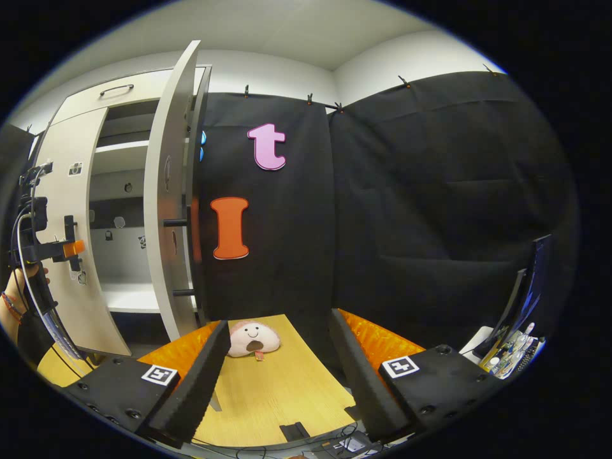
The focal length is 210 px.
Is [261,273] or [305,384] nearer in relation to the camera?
[305,384]

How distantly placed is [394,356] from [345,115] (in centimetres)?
119.7

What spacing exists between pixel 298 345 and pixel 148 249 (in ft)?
2.509

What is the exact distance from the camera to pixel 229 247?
0.800 meters

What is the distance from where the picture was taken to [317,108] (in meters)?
0.974

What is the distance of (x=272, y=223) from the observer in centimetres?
88.6

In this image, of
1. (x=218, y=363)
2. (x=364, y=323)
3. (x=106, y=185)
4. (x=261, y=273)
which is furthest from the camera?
(x=261, y=273)

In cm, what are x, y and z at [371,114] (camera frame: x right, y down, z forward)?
(35.5, -65.1, 84.3)

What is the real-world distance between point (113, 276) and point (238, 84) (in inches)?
48.58

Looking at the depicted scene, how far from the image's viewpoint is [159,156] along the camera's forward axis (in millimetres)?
159

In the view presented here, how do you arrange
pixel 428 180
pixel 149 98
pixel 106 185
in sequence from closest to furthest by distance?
pixel 149 98
pixel 106 185
pixel 428 180

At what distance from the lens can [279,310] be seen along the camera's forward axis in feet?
3.044

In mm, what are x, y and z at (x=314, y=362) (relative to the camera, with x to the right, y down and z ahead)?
(55, 555, 609)

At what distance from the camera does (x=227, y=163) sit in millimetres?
773

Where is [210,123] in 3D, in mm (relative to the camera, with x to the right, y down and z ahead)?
(-395, -531, 707)

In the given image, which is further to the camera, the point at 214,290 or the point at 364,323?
the point at 214,290

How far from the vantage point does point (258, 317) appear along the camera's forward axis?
0.883 metres

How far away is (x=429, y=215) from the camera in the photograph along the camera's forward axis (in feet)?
2.282

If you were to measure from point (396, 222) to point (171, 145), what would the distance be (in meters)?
0.833

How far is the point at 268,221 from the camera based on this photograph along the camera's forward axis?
2.876 feet

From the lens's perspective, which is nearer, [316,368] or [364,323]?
[364,323]

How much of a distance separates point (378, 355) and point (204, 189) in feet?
2.717

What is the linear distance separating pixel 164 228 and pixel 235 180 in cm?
65.8
